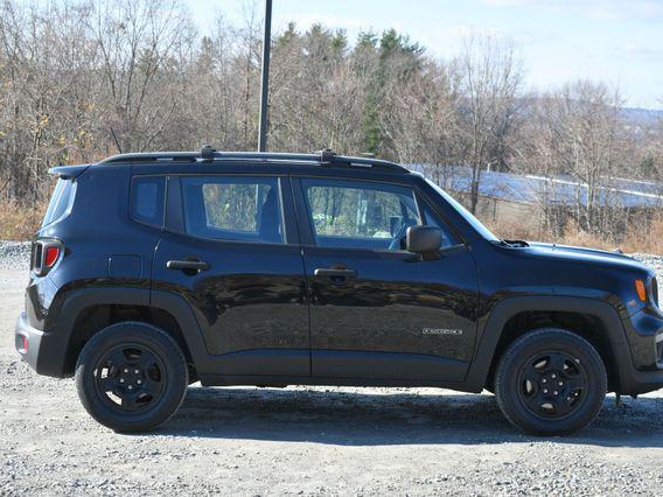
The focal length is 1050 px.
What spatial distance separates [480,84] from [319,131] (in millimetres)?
11403

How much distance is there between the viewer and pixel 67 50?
37294 millimetres

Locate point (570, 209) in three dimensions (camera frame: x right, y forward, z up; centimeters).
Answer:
(1125, 4956, 184)

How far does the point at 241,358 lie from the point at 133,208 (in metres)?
1.25

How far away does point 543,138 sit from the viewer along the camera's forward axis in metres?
53.3

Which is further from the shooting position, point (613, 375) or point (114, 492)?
point (613, 375)

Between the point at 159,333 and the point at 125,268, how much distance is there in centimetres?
48

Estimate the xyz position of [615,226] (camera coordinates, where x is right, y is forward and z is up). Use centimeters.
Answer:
(1163, 4299, 88)

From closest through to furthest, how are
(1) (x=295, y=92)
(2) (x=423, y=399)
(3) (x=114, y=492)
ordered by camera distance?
(3) (x=114, y=492) < (2) (x=423, y=399) < (1) (x=295, y=92)

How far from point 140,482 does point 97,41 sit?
34829 mm

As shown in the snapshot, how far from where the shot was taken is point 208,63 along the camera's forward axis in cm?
4236

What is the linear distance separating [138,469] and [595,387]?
3.02 metres

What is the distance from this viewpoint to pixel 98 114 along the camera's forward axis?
35.1m

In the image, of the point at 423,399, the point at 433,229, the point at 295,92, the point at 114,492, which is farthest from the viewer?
the point at 295,92

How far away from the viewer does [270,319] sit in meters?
6.93

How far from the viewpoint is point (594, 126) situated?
169 ft

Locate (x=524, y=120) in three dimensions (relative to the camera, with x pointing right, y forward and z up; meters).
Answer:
(10.51, 57.23, 6.95)

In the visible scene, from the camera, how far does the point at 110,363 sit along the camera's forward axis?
6936mm

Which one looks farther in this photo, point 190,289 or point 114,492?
point 190,289

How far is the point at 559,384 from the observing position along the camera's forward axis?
702 cm

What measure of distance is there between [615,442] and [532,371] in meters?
0.71

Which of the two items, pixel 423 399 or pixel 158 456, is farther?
pixel 423 399

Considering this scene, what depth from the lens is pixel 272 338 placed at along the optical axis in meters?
6.94
